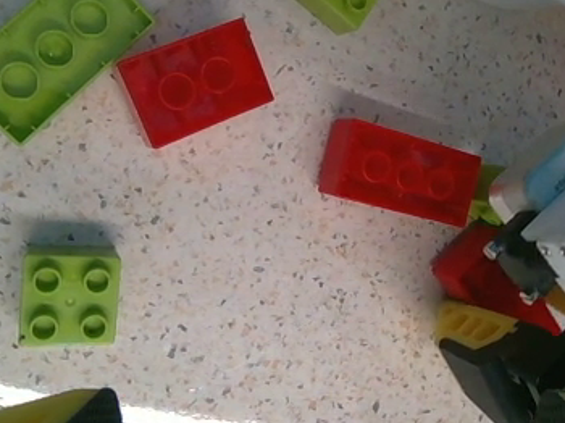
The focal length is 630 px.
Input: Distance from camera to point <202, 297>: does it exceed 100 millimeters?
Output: yes
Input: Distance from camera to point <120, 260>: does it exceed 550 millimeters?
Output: no
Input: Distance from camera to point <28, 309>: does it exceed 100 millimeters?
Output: yes
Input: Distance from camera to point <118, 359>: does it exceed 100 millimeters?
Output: yes
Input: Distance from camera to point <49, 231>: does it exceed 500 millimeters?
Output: no
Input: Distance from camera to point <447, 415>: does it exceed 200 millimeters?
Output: yes
